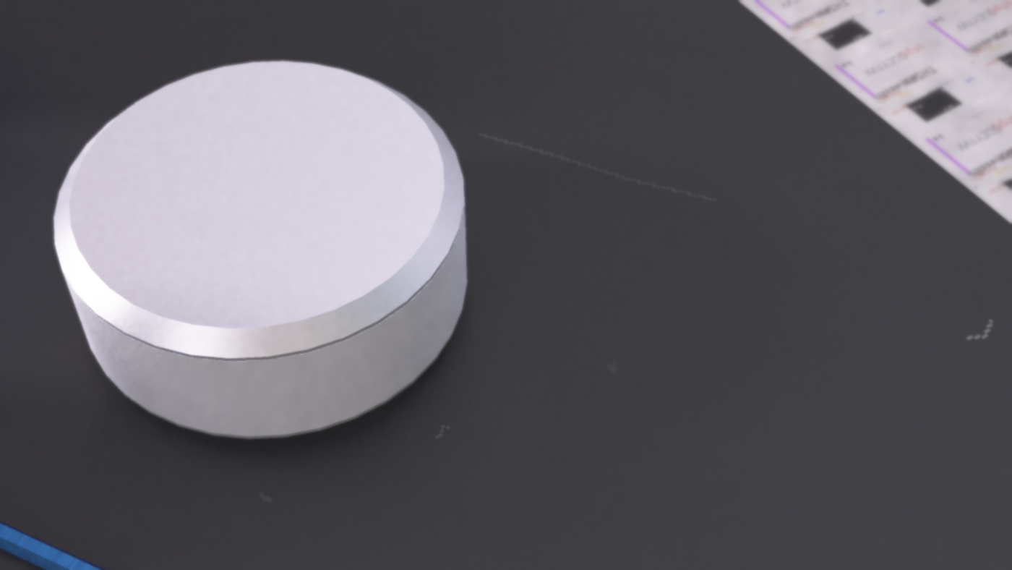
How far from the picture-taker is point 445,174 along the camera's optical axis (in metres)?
0.290

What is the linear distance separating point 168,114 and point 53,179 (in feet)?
0.173

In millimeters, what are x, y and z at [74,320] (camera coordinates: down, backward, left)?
(8, -309, 96)

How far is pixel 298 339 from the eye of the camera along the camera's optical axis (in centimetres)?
26.4

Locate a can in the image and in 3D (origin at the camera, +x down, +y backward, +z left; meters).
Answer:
(265, 247), at (-0.007, -0.276, 0.048)

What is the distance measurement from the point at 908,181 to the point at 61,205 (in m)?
0.197

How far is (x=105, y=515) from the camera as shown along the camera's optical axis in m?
0.276

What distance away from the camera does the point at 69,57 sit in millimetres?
366

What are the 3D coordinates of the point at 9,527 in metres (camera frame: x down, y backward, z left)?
(0.047, -0.270, 0.096)

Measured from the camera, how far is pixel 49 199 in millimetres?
333

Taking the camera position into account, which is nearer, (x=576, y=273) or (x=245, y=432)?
(x=245, y=432)

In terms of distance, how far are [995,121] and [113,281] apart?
1.636 m

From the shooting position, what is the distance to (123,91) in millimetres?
358

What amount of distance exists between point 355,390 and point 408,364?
1.3 centimetres

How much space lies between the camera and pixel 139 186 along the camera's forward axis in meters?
0.287

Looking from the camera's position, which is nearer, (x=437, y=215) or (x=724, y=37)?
(x=437, y=215)

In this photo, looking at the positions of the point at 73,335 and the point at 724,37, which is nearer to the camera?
the point at 73,335

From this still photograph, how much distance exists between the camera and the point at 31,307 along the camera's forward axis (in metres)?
0.311
